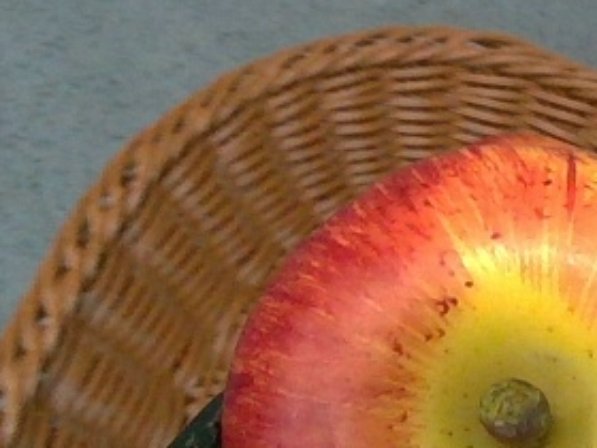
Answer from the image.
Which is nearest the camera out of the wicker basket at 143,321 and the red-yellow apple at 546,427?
The red-yellow apple
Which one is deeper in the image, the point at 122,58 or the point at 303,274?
The point at 122,58
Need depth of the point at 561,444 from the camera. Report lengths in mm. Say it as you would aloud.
Seventy-five millimetres
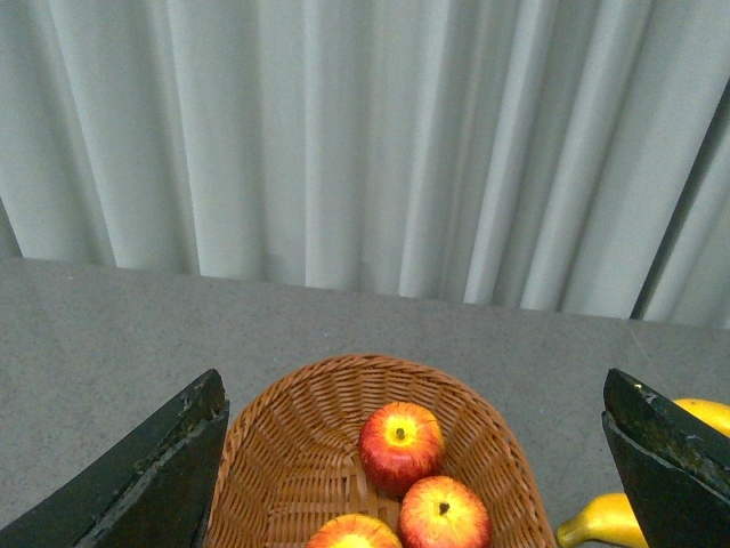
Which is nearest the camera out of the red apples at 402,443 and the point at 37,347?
The red apples at 402,443
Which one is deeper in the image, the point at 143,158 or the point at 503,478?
The point at 143,158
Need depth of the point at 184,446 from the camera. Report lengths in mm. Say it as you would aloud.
Eighty millimetres
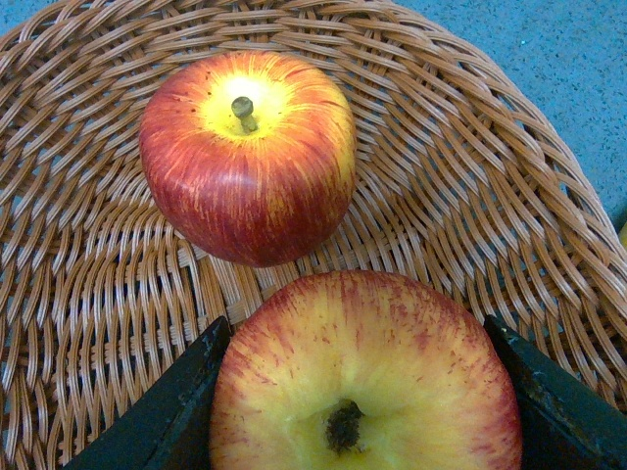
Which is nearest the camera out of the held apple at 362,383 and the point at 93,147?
The held apple at 362,383
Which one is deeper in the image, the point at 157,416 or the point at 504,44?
The point at 504,44
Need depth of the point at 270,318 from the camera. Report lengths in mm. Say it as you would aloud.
Seventy-six millimetres
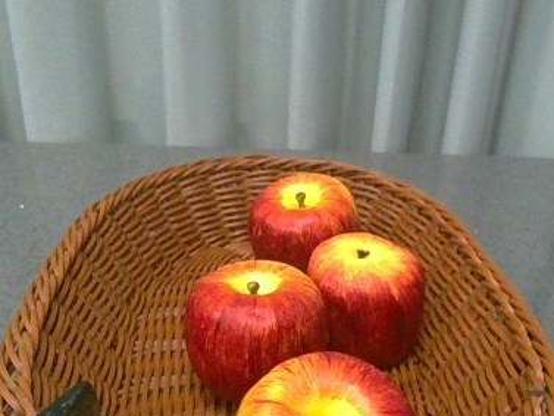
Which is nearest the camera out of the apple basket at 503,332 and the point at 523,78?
The apple basket at 503,332
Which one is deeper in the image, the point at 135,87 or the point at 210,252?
The point at 135,87
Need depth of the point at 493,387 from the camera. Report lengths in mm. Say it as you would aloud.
Two hundred fifty-five millimetres
